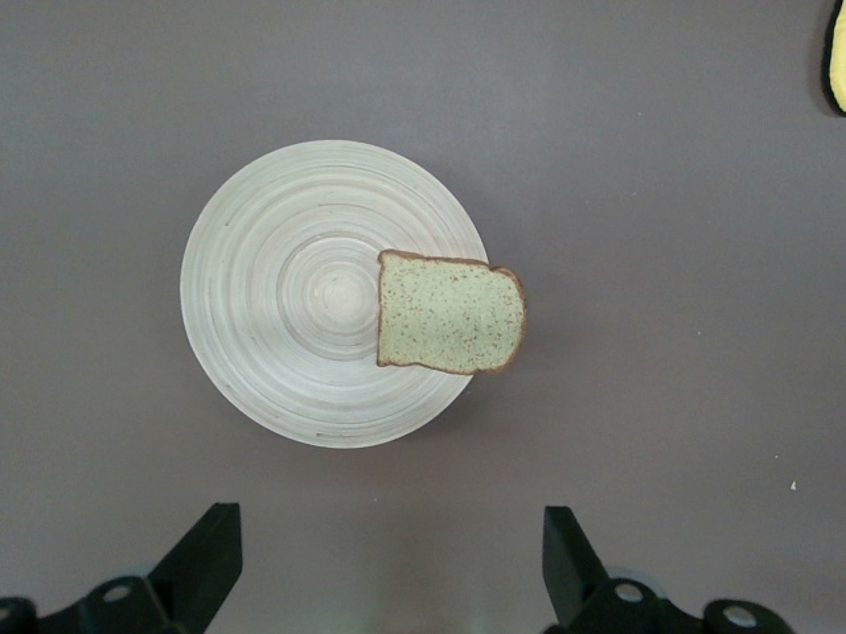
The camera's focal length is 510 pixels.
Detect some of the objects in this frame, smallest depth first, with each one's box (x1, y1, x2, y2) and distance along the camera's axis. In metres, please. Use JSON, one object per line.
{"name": "bread slice", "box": [377, 250, 526, 375], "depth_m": 0.484}
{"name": "white round plate", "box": [181, 140, 486, 448], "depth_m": 0.508}

